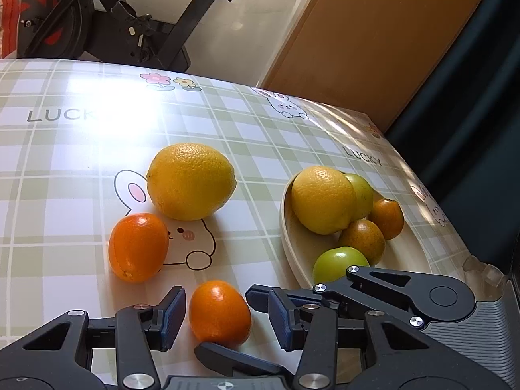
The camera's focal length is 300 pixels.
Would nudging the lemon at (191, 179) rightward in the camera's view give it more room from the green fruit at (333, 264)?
no
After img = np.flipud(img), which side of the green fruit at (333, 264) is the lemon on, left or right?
left
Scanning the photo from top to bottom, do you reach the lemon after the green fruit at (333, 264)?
no
